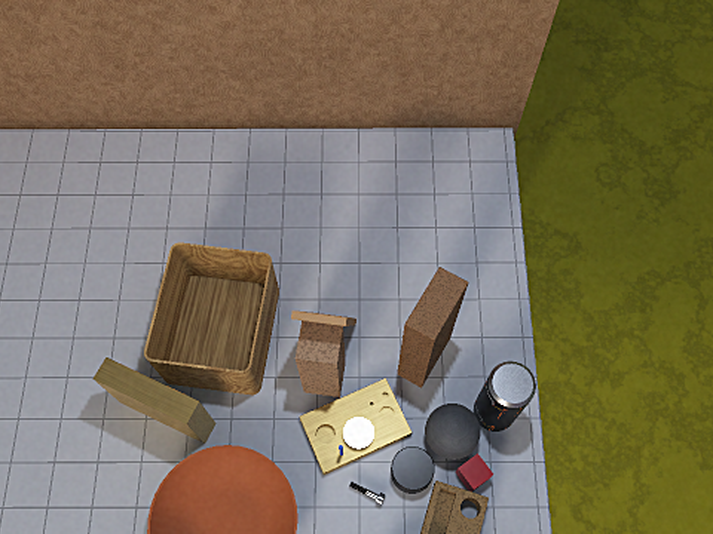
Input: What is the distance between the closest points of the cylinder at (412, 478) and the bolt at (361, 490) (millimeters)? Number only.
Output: 17
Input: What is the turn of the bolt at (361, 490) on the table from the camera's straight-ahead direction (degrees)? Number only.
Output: 63
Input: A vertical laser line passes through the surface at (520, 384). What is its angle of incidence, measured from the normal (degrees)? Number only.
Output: 0
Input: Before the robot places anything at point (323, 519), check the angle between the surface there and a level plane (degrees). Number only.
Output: 0
